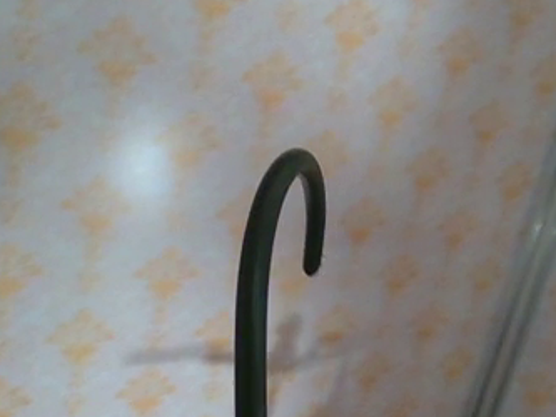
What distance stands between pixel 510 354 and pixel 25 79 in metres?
0.67

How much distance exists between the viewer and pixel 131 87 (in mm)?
529

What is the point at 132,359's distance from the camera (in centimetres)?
59.9

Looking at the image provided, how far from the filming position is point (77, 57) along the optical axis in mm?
501

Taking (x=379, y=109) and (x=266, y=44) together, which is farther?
(x=379, y=109)

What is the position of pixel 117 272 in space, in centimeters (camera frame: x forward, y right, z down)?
(56.6, -14.0, 5.6)

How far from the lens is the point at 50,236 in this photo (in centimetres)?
52.6

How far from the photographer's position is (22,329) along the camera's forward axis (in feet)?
1.75

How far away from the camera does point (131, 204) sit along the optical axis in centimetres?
55.6

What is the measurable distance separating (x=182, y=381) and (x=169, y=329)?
0.06 metres

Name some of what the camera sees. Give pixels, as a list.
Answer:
- single black cable (256, 372)

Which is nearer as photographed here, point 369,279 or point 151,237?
point 151,237

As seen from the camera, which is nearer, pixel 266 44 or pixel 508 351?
pixel 266 44

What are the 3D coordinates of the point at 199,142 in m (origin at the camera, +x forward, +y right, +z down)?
(0.574, -0.068, -0.056)

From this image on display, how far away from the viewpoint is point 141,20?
51.9cm

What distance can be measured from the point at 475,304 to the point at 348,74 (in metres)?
0.37

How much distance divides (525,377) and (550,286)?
0.13 m

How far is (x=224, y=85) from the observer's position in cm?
57.1
